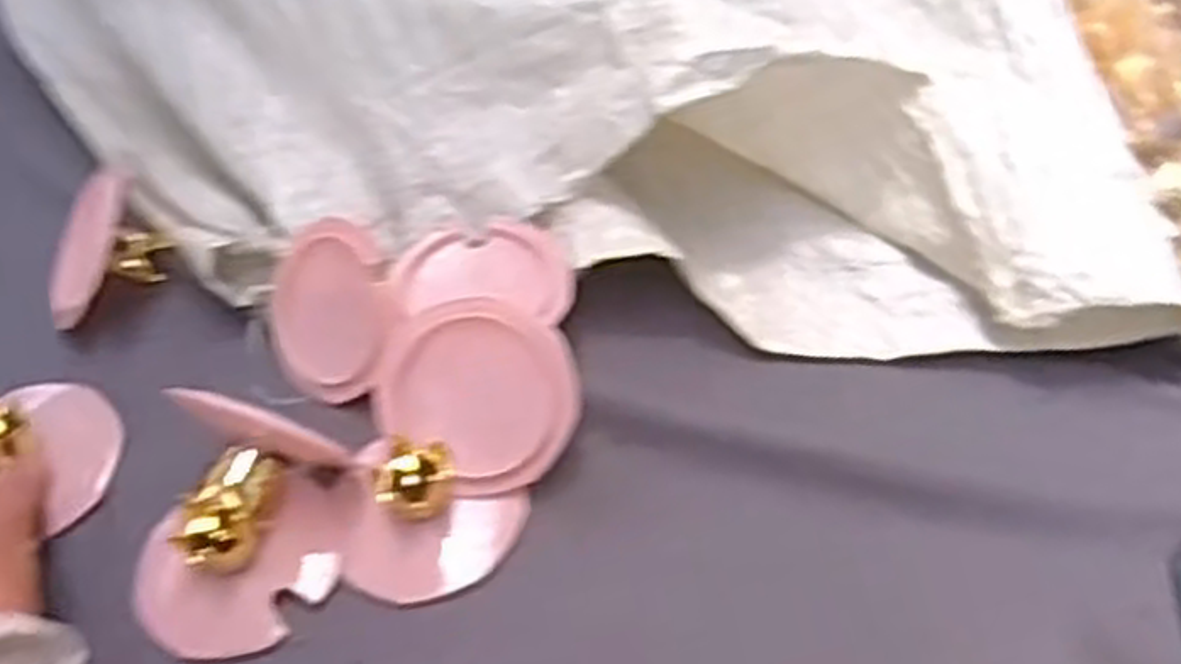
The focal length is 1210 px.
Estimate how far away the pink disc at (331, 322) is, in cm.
50.8
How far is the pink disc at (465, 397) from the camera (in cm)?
46.4
